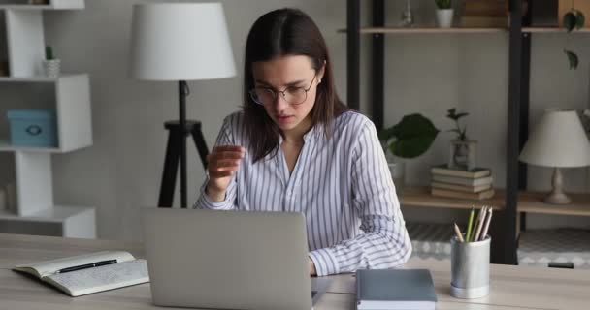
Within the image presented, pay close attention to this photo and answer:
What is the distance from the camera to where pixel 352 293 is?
1.75 meters

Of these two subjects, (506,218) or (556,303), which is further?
(506,218)

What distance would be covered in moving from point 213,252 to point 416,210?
89.3 inches

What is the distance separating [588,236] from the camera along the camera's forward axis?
3.41 m

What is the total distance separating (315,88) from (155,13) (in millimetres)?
1484

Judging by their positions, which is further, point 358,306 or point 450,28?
point 450,28

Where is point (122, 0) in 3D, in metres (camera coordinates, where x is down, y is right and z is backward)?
(-0.74, -0.82, -4.02)

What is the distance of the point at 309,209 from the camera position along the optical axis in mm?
2170

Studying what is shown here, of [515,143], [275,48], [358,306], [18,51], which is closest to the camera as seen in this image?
[358,306]

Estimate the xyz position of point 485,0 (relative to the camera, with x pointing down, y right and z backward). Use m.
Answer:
(-0.61, 0.75, -3.31)

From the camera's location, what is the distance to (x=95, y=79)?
4156 mm

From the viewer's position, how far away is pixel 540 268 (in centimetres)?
190

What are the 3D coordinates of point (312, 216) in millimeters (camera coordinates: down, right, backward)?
(159, 46, -2168)

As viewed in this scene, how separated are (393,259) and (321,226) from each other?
0.30 meters

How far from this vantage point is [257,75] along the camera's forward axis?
2.01 meters

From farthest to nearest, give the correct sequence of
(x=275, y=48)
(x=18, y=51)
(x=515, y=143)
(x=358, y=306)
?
(x=18, y=51)
(x=515, y=143)
(x=275, y=48)
(x=358, y=306)

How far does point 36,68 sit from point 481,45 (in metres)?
2.10

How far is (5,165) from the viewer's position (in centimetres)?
439

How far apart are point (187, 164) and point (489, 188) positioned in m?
1.46

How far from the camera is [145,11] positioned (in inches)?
133

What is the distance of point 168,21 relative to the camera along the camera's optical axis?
3.36 meters

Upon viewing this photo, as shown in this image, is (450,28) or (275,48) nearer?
(275,48)

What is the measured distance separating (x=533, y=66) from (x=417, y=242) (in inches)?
34.6
